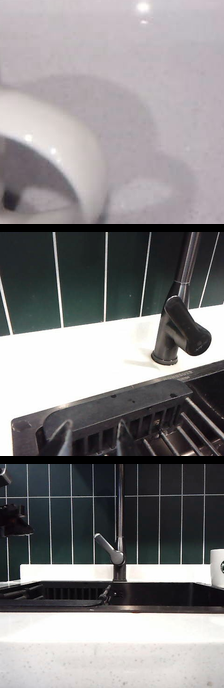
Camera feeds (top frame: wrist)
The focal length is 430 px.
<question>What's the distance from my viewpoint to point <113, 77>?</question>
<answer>260 mm</answer>
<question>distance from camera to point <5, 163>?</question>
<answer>205 mm</answer>
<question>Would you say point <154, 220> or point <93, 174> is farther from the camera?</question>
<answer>point <154, 220></answer>
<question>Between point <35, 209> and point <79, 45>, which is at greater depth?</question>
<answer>point <79, 45></answer>
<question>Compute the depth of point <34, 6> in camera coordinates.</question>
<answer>318 mm</answer>
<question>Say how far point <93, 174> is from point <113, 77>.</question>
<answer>142 mm</answer>
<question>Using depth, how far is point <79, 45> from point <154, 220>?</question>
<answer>137 mm</answer>
